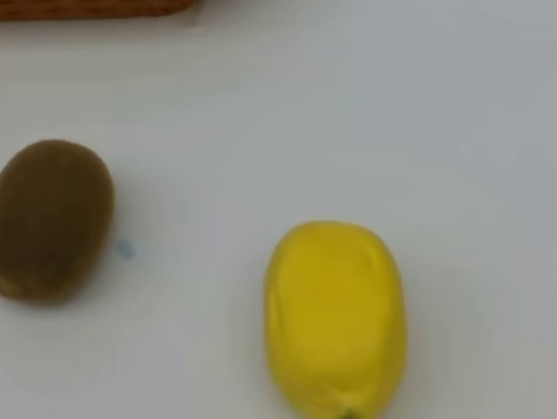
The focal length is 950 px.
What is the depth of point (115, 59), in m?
0.534
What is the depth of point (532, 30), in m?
0.557
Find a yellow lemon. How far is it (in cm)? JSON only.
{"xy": [337, 341], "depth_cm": 35.7}
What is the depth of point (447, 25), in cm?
56.0
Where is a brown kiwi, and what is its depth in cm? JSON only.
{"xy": [49, 205], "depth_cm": 41.6}
